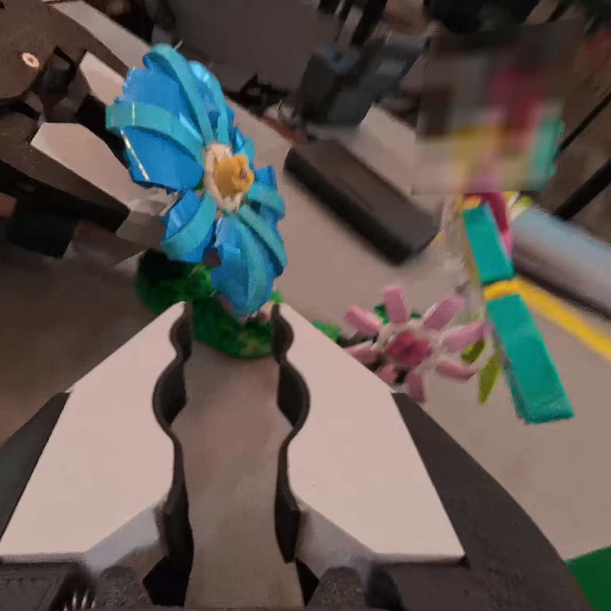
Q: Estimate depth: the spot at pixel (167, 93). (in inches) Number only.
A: 6.4
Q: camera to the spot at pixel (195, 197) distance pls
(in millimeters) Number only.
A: 164
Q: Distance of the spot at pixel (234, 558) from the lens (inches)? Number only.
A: 6.5
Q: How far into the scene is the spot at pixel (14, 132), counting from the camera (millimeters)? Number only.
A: 139
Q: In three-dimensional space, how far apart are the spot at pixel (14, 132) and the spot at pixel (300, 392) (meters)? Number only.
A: 0.134
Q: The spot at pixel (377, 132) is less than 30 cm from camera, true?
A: No
